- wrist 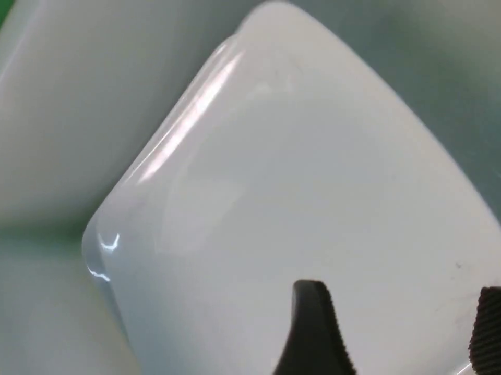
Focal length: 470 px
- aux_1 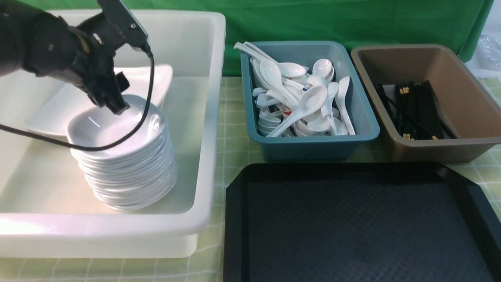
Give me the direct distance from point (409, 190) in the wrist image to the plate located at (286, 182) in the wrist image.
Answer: 0.075 m
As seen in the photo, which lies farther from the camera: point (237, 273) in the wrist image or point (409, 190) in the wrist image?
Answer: point (237, 273) in the wrist image
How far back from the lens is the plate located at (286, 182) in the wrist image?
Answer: 0.299 m
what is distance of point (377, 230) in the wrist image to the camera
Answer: 0.266 m
